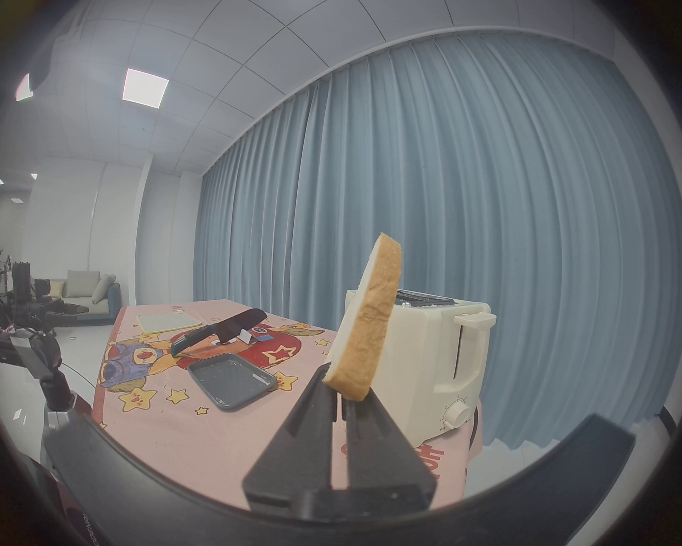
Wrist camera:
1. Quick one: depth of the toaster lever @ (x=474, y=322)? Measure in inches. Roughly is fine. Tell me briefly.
The toaster lever @ (x=474, y=322) is at a depth of 5 inches.
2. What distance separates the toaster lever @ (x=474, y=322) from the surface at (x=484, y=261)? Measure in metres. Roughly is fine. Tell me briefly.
Straight-line distance, the toaster lever @ (x=474, y=322) to the surface at (x=484, y=261): 0.77 metres.
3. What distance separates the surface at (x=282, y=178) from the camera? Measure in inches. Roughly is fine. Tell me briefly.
The surface at (x=282, y=178) has a depth from the camera of 57 inches.
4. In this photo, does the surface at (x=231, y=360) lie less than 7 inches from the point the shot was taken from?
No
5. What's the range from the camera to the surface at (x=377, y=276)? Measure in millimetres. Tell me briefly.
The camera is separated from the surface at (x=377, y=276) by 71 millimetres.
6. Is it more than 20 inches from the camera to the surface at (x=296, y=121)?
Yes
